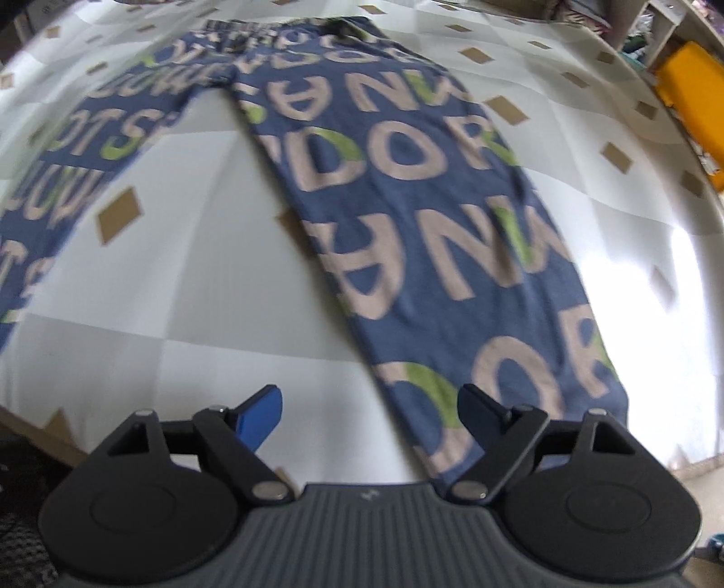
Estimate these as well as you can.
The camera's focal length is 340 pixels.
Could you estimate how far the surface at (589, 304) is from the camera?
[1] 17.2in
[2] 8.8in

[2] 8.8in

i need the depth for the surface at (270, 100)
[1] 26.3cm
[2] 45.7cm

[1] 26.3cm

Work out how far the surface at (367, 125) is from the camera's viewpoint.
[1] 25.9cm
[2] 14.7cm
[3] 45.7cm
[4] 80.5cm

[1] 25.9cm

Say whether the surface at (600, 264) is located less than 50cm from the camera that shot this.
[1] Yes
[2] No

[1] Yes

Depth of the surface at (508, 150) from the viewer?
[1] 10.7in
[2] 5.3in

[1] 10.7in

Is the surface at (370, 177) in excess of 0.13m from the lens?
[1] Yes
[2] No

[1] Yes

